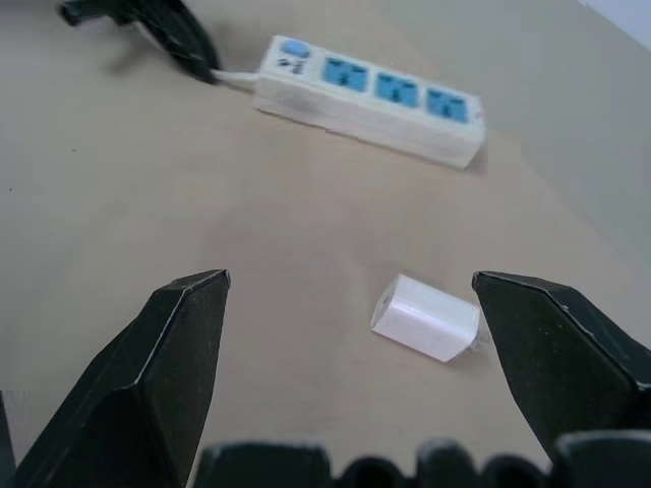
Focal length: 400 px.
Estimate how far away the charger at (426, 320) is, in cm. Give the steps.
Real size ≈ 3.5 cm
Endpoints: (414, 349), (439, 290)
Size in pixels = √((439 − 414)² + (349 − 290)²) = 64 px
Distance = focal length × real size / size in pixels = 400 × 3.5 / 64 = 21.9 cm
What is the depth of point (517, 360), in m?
0.08
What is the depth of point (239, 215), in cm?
25.3
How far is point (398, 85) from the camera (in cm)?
32.2
